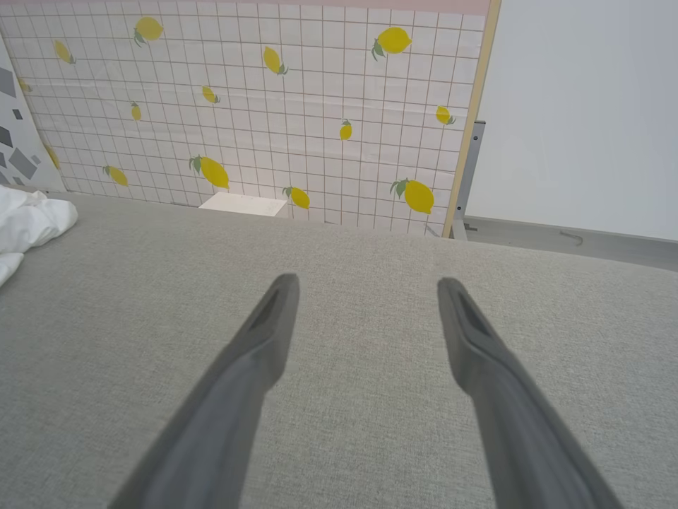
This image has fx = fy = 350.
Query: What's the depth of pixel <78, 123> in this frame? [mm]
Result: 1064
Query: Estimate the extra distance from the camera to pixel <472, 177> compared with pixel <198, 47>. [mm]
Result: 201
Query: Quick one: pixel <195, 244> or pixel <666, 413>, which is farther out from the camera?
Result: pixel <195, 244>
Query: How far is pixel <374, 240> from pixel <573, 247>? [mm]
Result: 989
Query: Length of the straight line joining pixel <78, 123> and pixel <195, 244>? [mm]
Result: 974
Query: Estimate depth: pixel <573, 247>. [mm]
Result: 1112
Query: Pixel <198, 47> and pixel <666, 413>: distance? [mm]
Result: 1066
